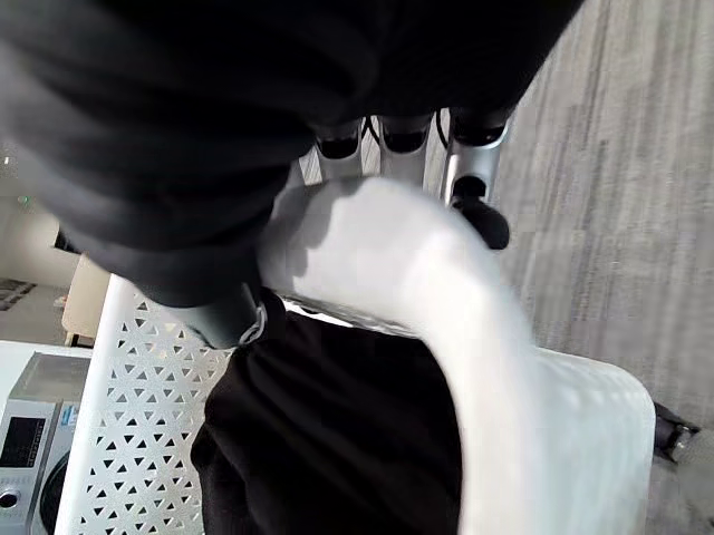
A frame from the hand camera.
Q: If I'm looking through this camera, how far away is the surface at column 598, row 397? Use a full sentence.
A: The surface at column 598, row 397 is at a depth of 9.5 cm.
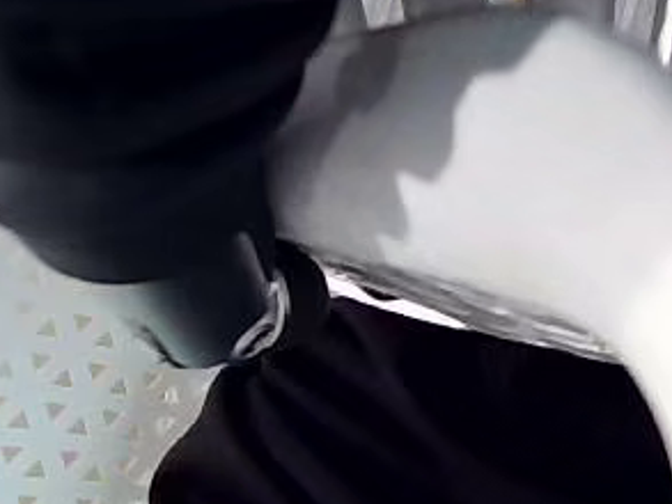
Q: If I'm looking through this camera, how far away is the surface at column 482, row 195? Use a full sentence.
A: The surface at column 482, row 195 is at a depth of 8.1 cm.
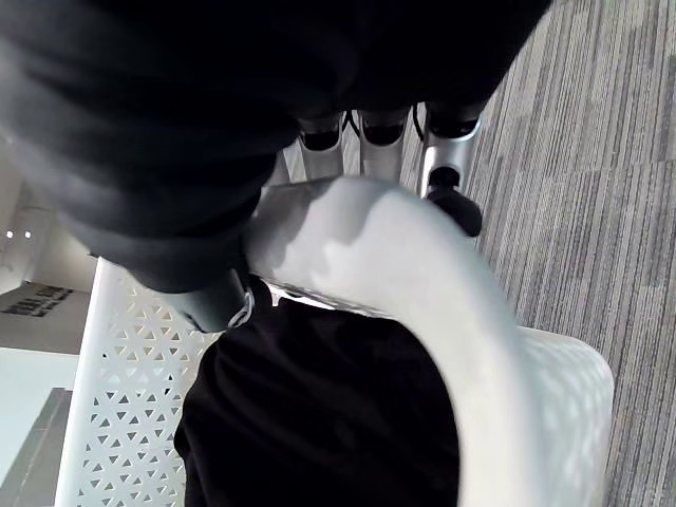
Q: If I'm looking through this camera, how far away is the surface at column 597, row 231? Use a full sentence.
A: The surface at column 597, row 231 is at a depth of 58.3 cm.
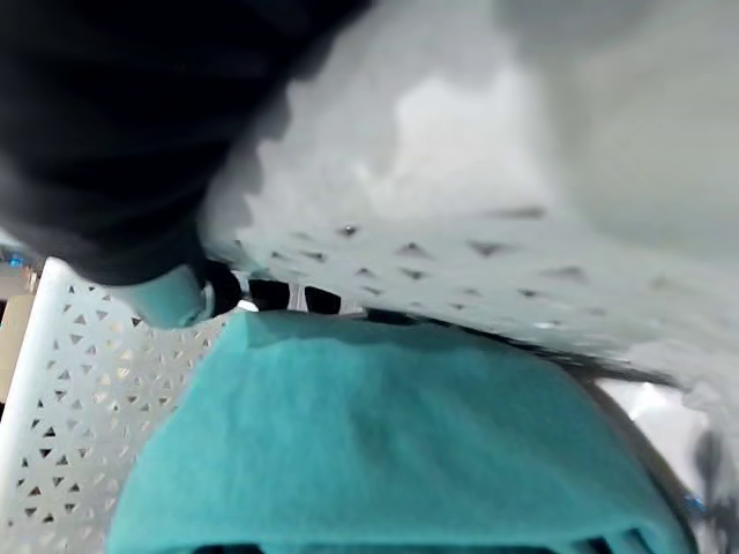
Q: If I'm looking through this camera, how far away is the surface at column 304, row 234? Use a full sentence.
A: The surface at column 304, row 234 is at a depth of 6.2 cm.
